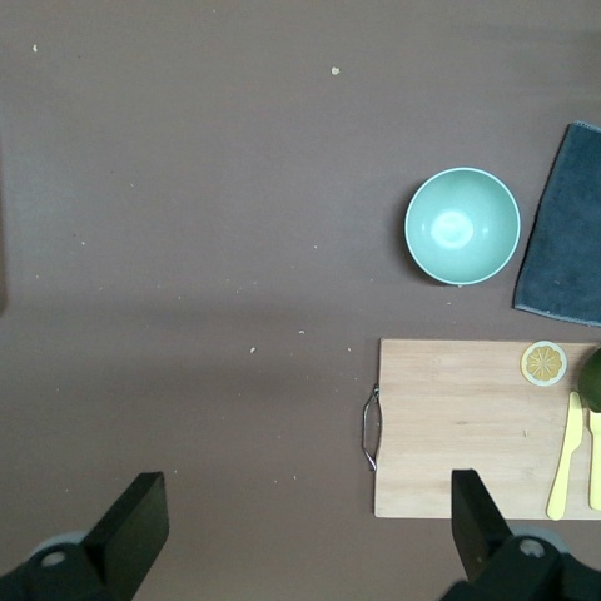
A person stands in front of the camera, facing it. Which of their hands, left or right, is nearer to the wooden cutting board at (460, 407)?

left

I want a half-size crop that excludes the part of the wooden cutting board at (460, 407). Which half do I discard, left or right?

right

If both sat the same distance from one lamp, which of the mint-green bowl at (462, 215) or the lemon slice at (544, 362) would cast the larger shadow?

the mint-green bowl

